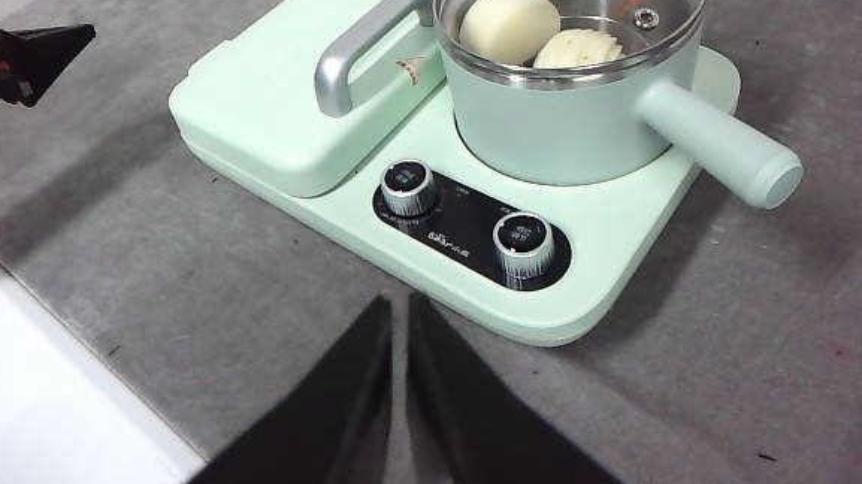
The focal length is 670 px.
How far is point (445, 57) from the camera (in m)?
0.402
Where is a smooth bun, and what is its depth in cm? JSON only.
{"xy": [508, 23], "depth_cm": 43.0}
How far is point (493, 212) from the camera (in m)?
0.404
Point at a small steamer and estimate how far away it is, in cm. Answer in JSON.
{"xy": [580, 121], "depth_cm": 37.1}
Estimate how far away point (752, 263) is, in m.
0.411
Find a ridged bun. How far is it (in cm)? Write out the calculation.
Position in the image: (581, 48)
Edges: (543, 48), (622, 48)
Span in pixels = 622 - 543 = 79 px
True span ≈ 4.6 cm
Depth = focal length · true span / span in pixels = 670 · 4.6 / 79 = 39.0 cm
